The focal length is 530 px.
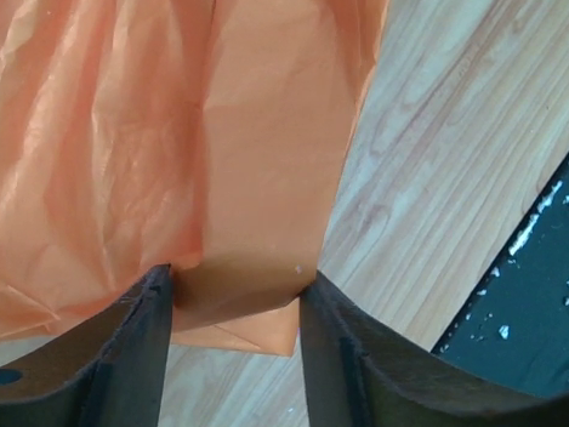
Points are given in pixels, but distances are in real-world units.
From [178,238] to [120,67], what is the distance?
0.178 ft

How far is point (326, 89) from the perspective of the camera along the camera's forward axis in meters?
0.130

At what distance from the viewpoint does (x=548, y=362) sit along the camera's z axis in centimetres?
25.0

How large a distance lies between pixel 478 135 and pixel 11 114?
0.189m

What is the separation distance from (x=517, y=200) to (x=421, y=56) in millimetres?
78

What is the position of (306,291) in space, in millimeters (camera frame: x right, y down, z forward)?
(5, 19, 130)

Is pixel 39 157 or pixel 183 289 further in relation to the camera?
pixel 39 157

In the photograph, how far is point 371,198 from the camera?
232 mm

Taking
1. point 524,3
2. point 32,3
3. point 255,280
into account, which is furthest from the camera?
point 524,3

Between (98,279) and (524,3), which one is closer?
(98,279)

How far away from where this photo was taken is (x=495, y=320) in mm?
245

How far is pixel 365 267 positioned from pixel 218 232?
0.125 metres

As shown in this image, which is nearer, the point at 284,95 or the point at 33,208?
the point at 284,95

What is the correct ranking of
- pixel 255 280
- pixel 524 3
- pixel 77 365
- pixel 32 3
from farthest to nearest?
pixel 524 3, pixel 32 3, pixel 255 280, pixel 77 365

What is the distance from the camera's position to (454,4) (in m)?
0.233

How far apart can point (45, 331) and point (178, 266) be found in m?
0.072

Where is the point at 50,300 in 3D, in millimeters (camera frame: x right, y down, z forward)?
(-73, 27, 157)

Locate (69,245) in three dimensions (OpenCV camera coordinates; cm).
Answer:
(-6.7, 1.0, 15.7)

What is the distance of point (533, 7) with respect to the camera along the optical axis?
239 mm

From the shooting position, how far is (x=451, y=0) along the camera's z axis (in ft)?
0.762

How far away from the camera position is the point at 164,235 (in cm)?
15.3

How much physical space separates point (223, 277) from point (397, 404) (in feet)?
0.219

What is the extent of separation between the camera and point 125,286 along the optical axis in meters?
0.154
